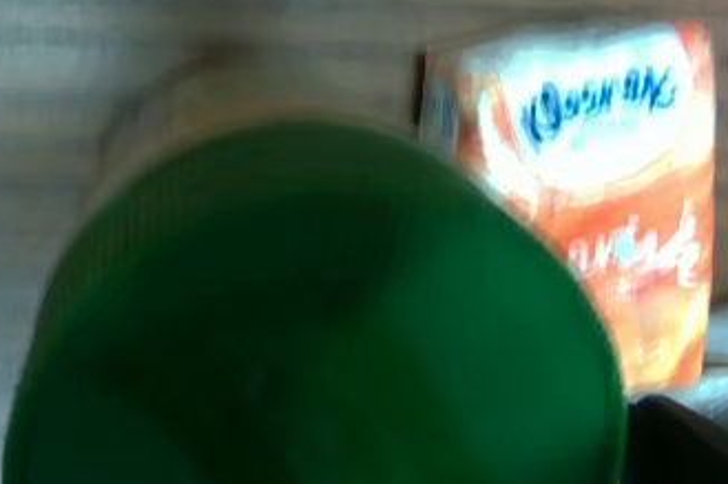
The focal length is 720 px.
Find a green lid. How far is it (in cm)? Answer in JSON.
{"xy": [317, 394], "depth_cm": 7.3}
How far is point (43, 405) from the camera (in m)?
0.070
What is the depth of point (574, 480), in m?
0.079
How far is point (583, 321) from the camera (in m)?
0.075
